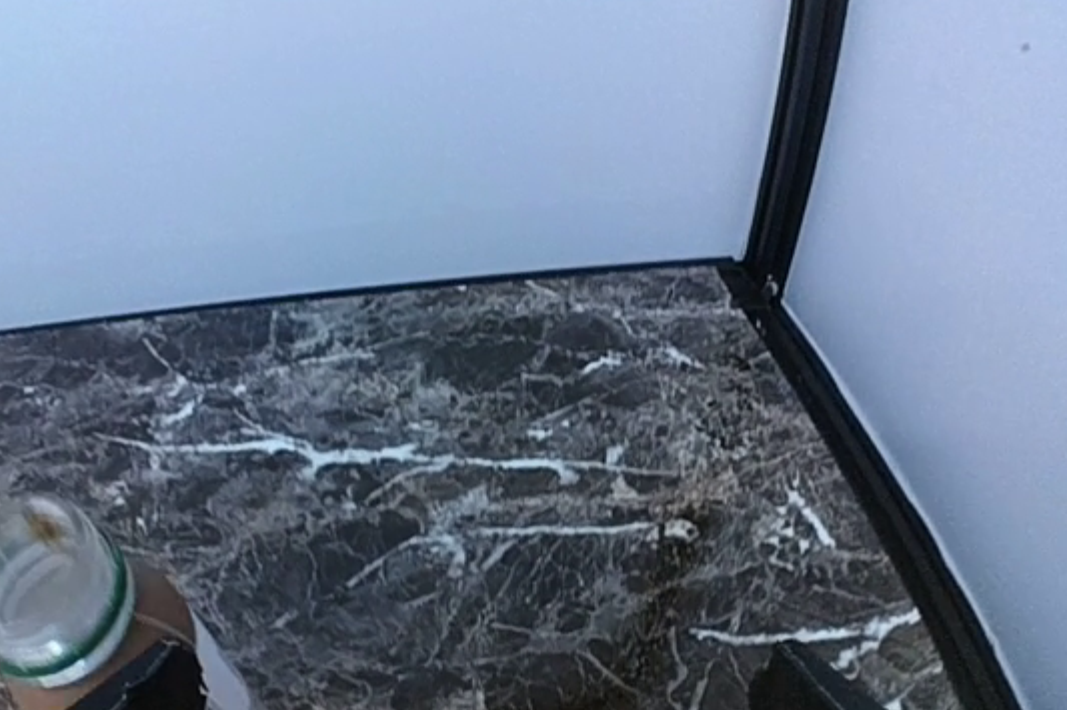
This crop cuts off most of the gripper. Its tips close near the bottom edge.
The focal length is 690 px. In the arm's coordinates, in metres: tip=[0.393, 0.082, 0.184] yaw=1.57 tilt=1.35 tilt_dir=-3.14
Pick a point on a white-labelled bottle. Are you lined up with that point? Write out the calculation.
White-labelled bottle: at (47, 589)
Spot straight below the gripper: below the picture
Error right in the picture: about -0.088 m
Error up in the picture: about 0.017 m
Picture right, in the arm's axes = (cos(yaw), sin(yaw)) = (cos(1.57), sin(1.57)) = (0.001, 1.000)
Picture up, in the arm's axes = (-sin(yaw), cos(yaw)) = (-1.000, 0.001)
Move = error right * picture right + error up * picture up = -0.088 * (0.001, 1.000) + 0.017 * (-1.000, 0.001) = (-0.017, -0.088) m
Goal = tip + move = (0.393, 0.082) + (-0.017, -0.088) = (0.376, -0.006) m
Distance to move = sqrt((-0.017)^2 + (-0.088)^2) = 0.090 m
Lined up (within 0.02 m)? 0.090 >= 0.02, so no
